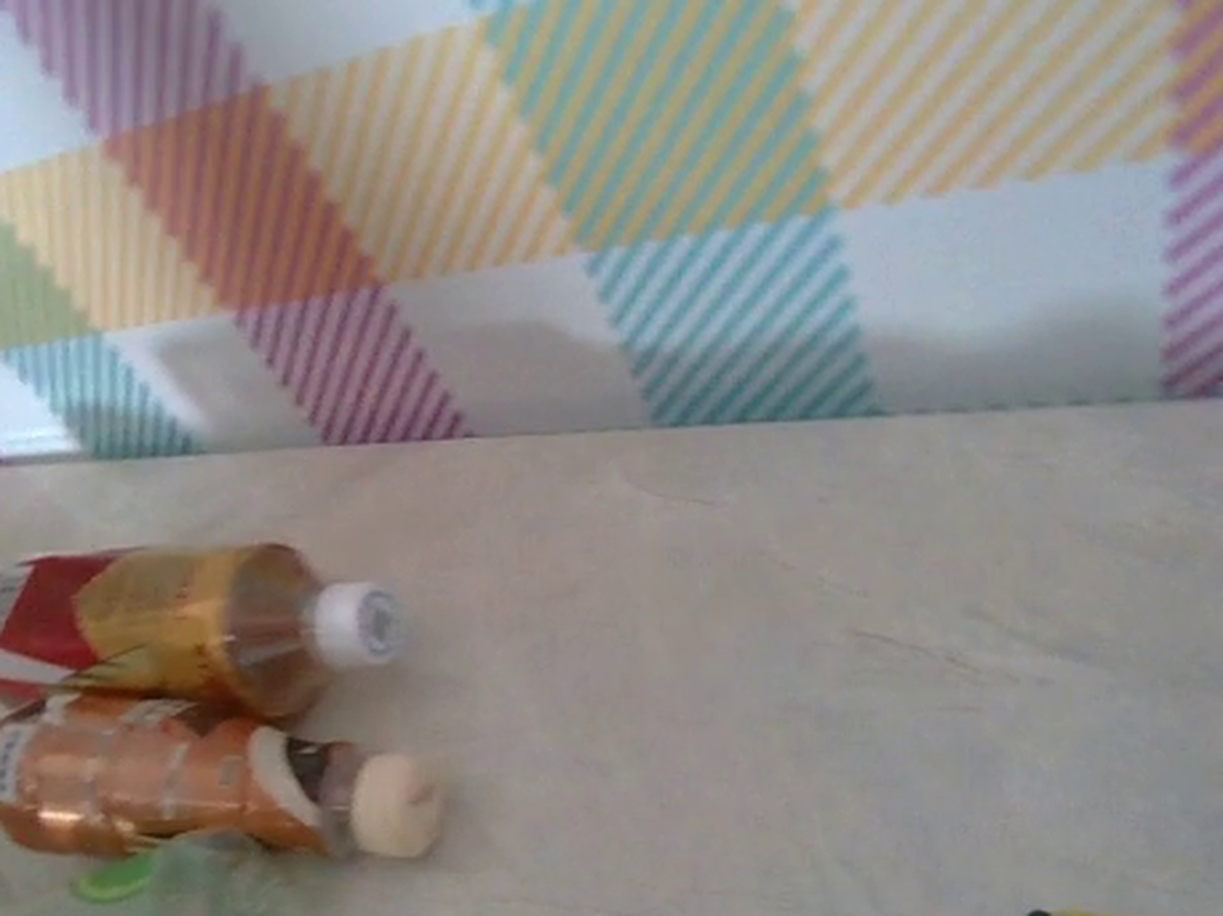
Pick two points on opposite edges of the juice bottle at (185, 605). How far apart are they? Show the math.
Real span ≈ 5.4 cm
Endpoints: (185, 551), (185, 695)
Span in pixels = 695 - 551 = 144 px
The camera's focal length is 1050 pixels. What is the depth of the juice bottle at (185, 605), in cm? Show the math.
Depth = focal length × real span / span in pixels = 1050 × 5.4 / 144 = 39.4 cm
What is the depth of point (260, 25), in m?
0.339
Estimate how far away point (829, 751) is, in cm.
30.3
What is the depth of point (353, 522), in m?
0.462
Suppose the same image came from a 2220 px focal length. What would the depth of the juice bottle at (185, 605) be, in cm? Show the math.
Depth = focal length × real span / span in pixels = 2220 × 5.4 / 144 = 83.2 cm
